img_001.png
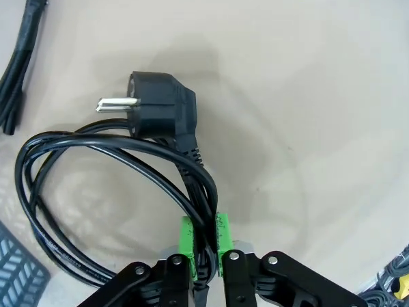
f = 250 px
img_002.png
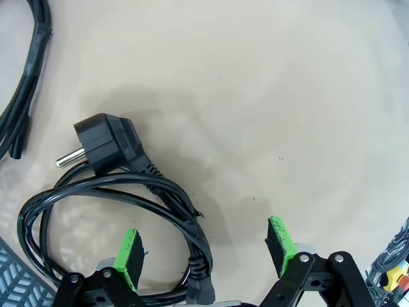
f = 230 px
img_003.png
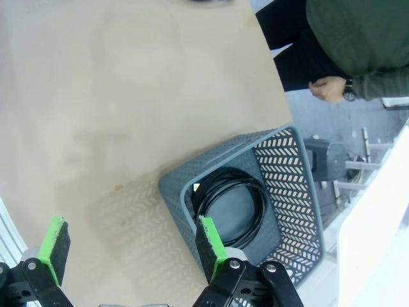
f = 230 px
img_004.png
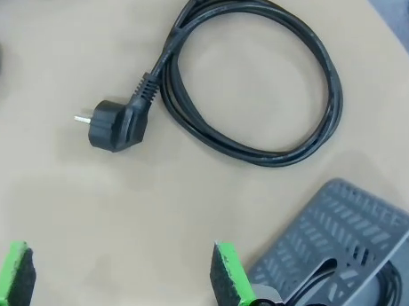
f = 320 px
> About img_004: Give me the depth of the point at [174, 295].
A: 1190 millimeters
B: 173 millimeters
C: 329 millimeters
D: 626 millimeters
C
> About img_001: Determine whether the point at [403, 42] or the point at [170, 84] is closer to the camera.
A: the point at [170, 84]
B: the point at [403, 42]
A
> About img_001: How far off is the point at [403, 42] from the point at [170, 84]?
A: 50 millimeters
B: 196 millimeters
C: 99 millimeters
B
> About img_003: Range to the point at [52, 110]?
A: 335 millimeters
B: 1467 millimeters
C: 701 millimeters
A
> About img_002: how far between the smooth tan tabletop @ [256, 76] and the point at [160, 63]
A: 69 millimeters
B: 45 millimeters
A
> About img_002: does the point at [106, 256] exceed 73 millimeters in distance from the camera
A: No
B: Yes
B
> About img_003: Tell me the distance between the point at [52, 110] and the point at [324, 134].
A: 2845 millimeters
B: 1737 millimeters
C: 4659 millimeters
B
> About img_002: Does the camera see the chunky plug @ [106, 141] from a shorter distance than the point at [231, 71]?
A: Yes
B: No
A
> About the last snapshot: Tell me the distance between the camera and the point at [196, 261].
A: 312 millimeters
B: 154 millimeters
A
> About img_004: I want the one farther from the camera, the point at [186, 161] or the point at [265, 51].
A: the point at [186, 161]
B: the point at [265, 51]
A
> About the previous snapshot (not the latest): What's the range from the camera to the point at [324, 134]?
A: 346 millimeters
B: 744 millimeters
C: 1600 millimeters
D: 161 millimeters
C
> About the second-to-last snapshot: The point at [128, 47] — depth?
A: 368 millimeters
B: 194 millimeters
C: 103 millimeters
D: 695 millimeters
A
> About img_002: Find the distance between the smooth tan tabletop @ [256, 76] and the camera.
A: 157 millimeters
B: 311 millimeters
A
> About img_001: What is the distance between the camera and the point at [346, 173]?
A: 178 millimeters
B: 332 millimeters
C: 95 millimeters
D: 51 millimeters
A
